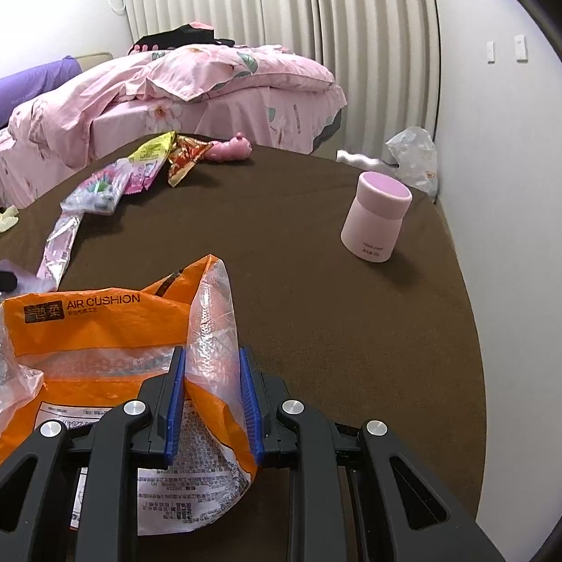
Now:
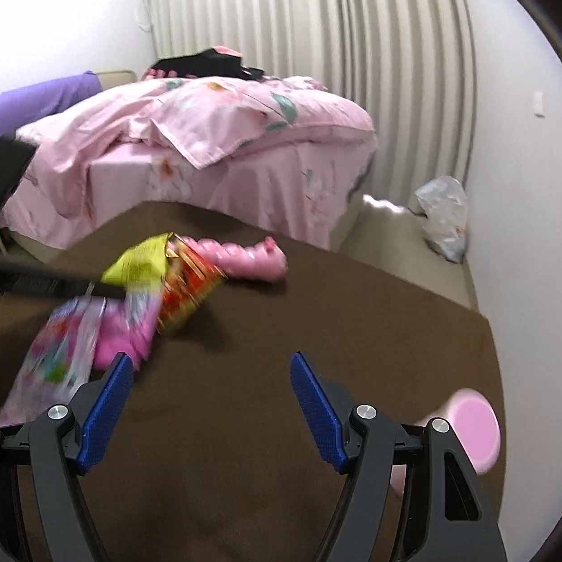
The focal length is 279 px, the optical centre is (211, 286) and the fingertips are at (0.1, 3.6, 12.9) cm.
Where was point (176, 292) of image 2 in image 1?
[178, 157]
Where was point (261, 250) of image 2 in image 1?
[233, 139]
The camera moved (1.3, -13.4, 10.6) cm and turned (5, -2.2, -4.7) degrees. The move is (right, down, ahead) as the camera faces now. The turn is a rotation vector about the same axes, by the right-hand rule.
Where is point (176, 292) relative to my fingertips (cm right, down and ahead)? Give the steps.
Match in image 1: (178, 157)
Lens distortion: too large to triangulate
Estimated depth ≈ 21.5 cm
Right of the camera = (x − centre x) × depth ÷ focal length = (176 − 211) × 21.5 ÷ 279 = -2.7 cm
Down from the camera = (y − centre y) × depth ÷ focal length = (292 − 286) × 21.5 ÷ 279 = 0.5 cm
Offset = (right, down, depth) − fingertips = (-2.7, 0.5, 21.5) − (0.1, 3.6, 12.9) = (-2.8, -3.1, 8.6) cm
Between the fingers? no
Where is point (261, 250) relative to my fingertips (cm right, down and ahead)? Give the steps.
Match in image 1: (233, 139)
Lens distortion: too large to triangulate
Estimated depth ≈ 25.2 cm
Right of the camera ≈ 4.7 cm
Down from the camera ≈ -3.3 cm
Offset = (right, down, depth) − fingertips = (4.7, -3.3, 25.2) − (0.1, 3.6, 12.9) = (4.6, -6.9, 12.3) cm
Between the fingers? no
